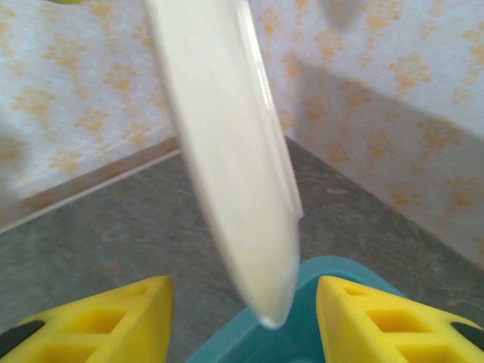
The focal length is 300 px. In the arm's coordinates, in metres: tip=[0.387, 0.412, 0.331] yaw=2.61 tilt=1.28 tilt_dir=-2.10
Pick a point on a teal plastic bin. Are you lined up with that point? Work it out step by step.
Teal plastic bin: at (243, 342)
Spot straight below the gripper: (246, 290)
Error right in the picture ≈ -0.001 m
Error up in the picture ≈ 0.030 m, after correcting for the viewing angle (in raw pixels, the point is below the landing spot)
Picture right, in the arm's axes = (cos(yaw), sin(yaw)) = (cos(2.61), sin(2.61)) = (-0.862, 0.507)
Picture up, in the arm's axes = (-sin(yaw), cos(yaw)) = (-0.507, -0.862)
Move = error right × picture right + error up × picture up = -0.001 × (-0.862, 0.507) + 0.030 × (-0.507, -0.862) = (-0.014, -0.026) m
New position = tip + move = (0.387, 0.412) + (-0.014, -0.026) = (0.373, 0.386) m
Length of the move = √((-0.014)² + (-0.026)²) = 0.030 m
Lined up (within 0.02 m)? 0.030 ≥ 0.02, so no
